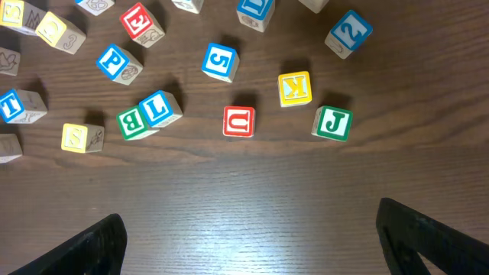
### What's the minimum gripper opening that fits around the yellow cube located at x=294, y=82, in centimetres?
Around 3.1cm

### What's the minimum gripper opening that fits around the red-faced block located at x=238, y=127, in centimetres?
Around 3.1cm

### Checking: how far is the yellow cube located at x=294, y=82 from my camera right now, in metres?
Around 0.244m

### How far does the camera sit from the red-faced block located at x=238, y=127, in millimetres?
Around 252mm

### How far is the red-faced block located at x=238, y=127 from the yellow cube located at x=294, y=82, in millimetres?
Around 71mm

